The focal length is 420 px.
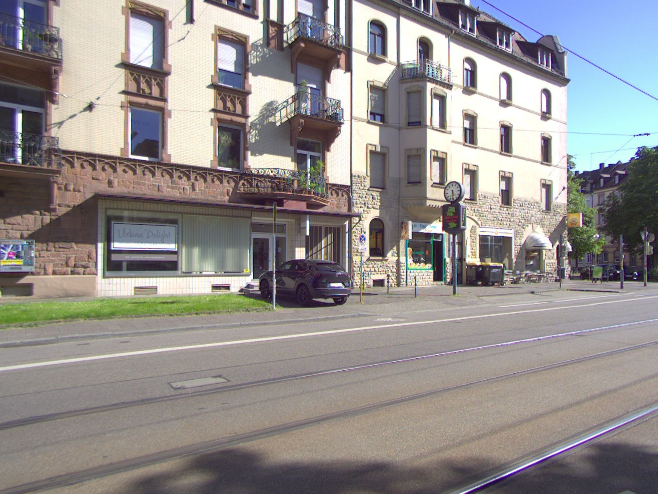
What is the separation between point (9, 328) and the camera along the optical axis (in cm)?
868

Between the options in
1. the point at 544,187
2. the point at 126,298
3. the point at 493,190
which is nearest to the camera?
the point at 126,298

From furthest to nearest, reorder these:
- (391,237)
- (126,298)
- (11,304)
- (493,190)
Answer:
1. (493,190)
2. (391,237)
3. (126,298)
4. (11,304)

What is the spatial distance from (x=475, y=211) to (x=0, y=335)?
2534 cm

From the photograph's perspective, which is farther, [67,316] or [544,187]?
[544,187]

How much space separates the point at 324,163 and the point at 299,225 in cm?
344

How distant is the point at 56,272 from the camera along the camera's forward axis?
14.6m

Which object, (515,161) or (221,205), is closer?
(221,205)

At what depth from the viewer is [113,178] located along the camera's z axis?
15701 millimetres

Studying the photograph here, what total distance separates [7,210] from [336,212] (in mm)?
13310

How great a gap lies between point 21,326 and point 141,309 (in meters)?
2.63

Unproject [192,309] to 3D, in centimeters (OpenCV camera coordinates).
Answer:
(-377, 167, 1166)

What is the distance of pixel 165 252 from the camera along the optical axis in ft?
54.6

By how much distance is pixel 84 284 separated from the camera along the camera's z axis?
49.4ft

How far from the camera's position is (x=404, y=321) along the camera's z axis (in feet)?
34.0

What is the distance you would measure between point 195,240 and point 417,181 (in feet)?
40.6

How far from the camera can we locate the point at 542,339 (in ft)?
25.7

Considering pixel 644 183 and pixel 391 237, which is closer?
pixel 391 237

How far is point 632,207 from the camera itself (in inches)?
1748

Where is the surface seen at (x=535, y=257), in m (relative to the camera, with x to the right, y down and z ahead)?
(15.45, 0.77, 31.83)

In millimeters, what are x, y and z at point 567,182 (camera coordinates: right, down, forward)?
(21808, -5684, 38958)

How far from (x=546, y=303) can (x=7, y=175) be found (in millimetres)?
19185

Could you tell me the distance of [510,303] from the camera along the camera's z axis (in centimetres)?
1584
